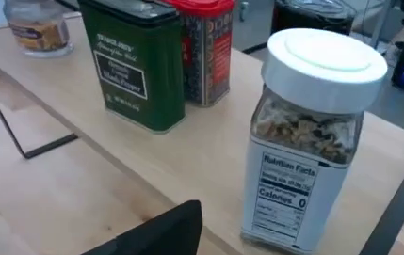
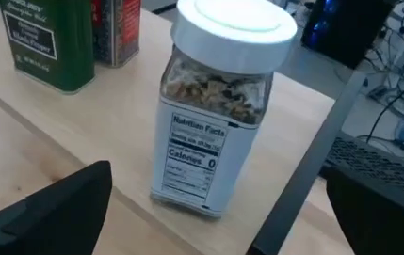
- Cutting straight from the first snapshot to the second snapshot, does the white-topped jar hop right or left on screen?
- Left.
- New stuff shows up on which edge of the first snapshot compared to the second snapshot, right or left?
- Left.
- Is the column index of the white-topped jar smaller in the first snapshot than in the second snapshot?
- No.
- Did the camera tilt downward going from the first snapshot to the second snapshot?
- Yes.
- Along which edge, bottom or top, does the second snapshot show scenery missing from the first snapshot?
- Bottom.
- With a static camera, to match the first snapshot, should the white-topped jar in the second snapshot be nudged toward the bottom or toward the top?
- Toward the bottom.
